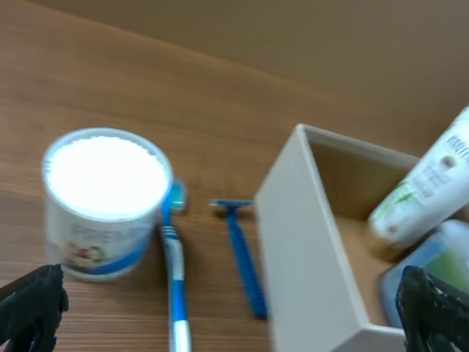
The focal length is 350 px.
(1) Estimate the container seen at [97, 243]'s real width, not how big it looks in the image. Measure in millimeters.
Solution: roughly 68 millimeters
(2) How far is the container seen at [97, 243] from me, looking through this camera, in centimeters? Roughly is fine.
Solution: Its depth is about 22 centimeters.
